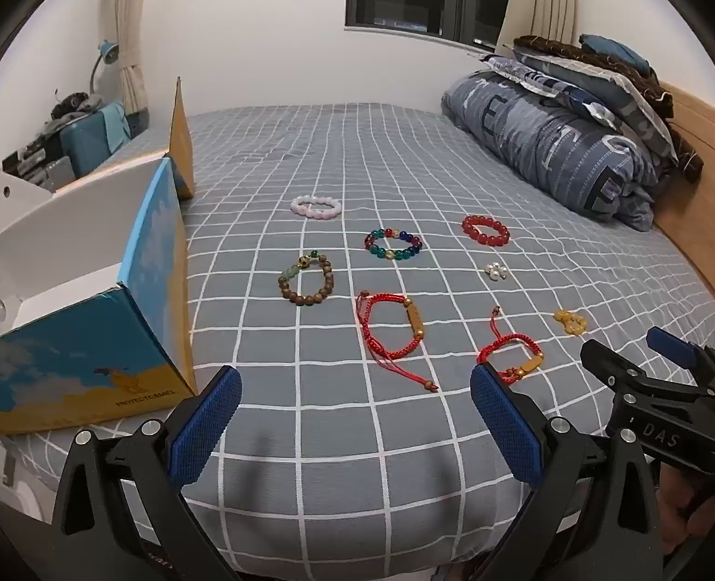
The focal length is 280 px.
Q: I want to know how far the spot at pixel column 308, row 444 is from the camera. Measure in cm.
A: About 15.2 cm.
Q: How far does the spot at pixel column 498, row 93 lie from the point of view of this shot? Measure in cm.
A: About 69.3 cm.
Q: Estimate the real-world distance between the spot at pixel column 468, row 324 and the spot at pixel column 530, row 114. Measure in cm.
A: About 73.7 cm.
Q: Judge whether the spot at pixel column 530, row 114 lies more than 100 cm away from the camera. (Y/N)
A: N.
